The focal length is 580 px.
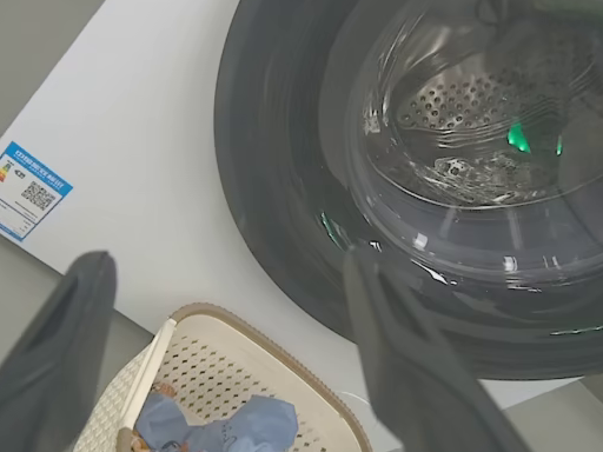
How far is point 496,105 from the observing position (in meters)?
0.475

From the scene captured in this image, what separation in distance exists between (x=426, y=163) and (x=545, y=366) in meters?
0.208

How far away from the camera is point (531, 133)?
19.24 inches

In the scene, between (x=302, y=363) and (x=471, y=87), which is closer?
(x=471, y=87)

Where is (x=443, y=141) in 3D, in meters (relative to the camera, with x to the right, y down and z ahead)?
(0.119, -0.071, 0.498)

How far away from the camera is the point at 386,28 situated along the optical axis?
0.399 meters

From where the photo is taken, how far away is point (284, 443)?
53.2 centimetres

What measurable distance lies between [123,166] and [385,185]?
8.93 inches

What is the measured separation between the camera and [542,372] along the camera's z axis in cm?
55.1

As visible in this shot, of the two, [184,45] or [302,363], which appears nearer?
[184,45]

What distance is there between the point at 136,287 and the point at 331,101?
287mm

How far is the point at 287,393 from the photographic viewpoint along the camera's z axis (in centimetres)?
63.3

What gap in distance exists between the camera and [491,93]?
1.532ft

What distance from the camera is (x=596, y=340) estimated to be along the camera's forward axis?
527 mm

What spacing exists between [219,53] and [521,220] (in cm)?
30.8

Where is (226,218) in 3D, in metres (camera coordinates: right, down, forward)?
(-0.066, -0.006, 0.511)

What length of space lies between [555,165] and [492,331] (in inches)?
6.00

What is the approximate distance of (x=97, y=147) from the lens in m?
0.465

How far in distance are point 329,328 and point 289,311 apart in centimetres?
4.6

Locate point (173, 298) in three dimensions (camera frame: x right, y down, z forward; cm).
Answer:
(-12.8, 7.3, 58.7)
